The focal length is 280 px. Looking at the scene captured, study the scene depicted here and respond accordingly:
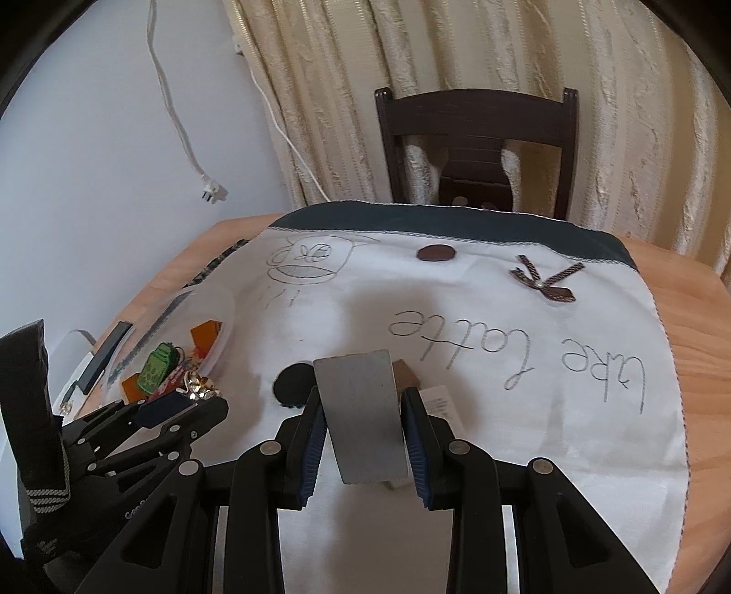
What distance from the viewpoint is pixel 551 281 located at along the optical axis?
0.252 meters

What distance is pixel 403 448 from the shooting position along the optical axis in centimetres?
10.5

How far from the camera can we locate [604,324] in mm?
198

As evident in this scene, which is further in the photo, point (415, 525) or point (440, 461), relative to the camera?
point (415, 525)

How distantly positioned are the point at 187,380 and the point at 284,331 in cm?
12.3

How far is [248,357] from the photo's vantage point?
0.872 ft

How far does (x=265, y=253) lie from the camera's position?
41.4cm

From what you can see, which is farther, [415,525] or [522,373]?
[522,373]

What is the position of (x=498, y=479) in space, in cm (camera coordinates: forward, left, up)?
(6.0, -3.5, -4.2)

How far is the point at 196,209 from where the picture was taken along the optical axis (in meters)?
0.596

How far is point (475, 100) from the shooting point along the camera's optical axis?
35.0 cm

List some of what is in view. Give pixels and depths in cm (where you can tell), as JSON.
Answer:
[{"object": "dark wooden chair", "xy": [475, 151], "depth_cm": 42.5}, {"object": "round wooden table", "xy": [685, 293]}, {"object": "flat gray plate", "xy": [363, 411], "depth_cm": 10.2}, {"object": "plug", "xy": [212, 194], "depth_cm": 61.5}]

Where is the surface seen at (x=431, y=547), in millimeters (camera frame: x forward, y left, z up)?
(123, -38, -132)

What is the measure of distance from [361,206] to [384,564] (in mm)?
475

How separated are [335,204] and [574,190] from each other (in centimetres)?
45.5

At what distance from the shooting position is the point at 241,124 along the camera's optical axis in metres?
0.619

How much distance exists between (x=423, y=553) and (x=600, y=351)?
0.212 meters

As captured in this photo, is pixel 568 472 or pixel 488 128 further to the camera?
pixel 488 128
